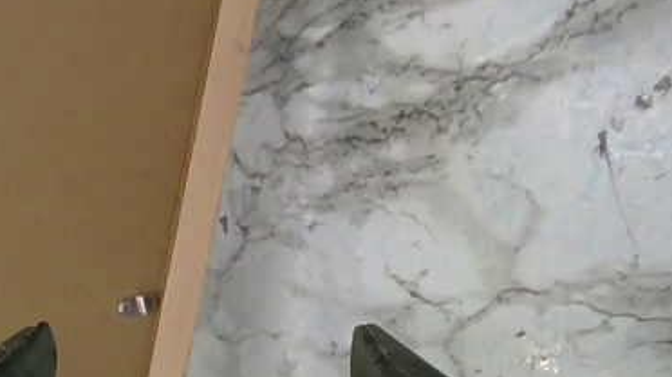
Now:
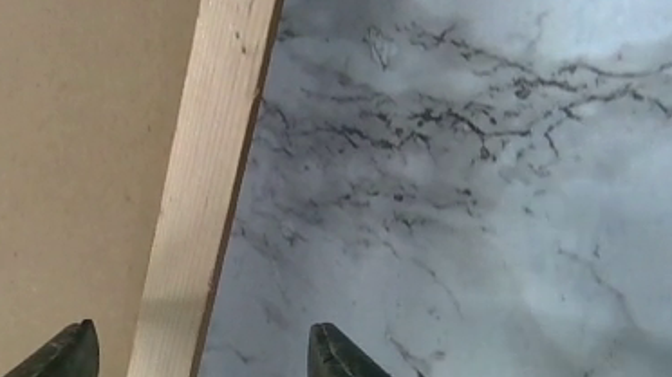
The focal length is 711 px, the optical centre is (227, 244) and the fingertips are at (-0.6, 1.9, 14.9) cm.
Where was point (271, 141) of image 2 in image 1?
[293, 161]
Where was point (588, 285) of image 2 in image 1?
[509, 192]
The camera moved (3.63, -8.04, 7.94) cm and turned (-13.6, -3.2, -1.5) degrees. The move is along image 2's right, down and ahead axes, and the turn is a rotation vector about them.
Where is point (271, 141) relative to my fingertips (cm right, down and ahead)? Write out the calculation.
In image 1: (293, 161)
Lens distortion: small
Corrected for the turn = (293, 161) rotated by (13.6, 3.2, 1.5) degrees = (343, -17)
Shift in y = -17 − 141 = -158 px
Pixels from centre = -17 − 244 = -261 px
Depth = (focal length × move down − pixels from centre × move ahead) / shift = (711 × (-8.04) − (-261) × 7.94) / (-158) = (-5716.44 − (-2072.34)) / (-158) = -3644.1 / (-158) = 23.1 cm
Right of the camera = (x − centre x) × depth / focal length = (271 − 227) × 23.1 / 711 = 1.4 cm
Down from the camera = (y − centre y) × depth / focal length = (141 − 244) × 23.1 / 711 = -3.3 cm
Offset = (right, down, depth) − fingertips = (1.4, -3.3, 23.1) − (-0.6, 1.9, 14.9) = (2.0, -5.2, 8.2) cm
Between the fingers? no
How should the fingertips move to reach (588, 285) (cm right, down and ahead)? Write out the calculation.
In image 1: (509, 192)
Lens distortion: small
Corrected for the turn = (509, 192) rotated by (13.6, 3.2, 1.5) degrees = (574, 21)
Shift in y = 21 − 285 = -264 px
Pixels from centre = 21 − 244 = -223 px
Depth = (focal length × move down − pixels from centre × move ahead) / shift = (711 × (-8.04) − (-223) × 7.94) / (-264) = (-5716.44 − (-1770.62)) / (-264) = -3945.82 / (-264) = 14.9 cm
Right of the camera = (x − centre x) × depth / focal length = (588 − 227) × 14.9 / 711 = 7.6 cm
Down from the camera = (y − centre y) × depth / focal length = (285 − 244) × 14.9 / 711 = 0.9 cm
Offset = (right, down, depth) − fingertips = (7.6, 0.9, 14.9) − (-0.6, 1.9, 14.9) = (8.2, -1.0, 0.0) cm
Between the fingers? no
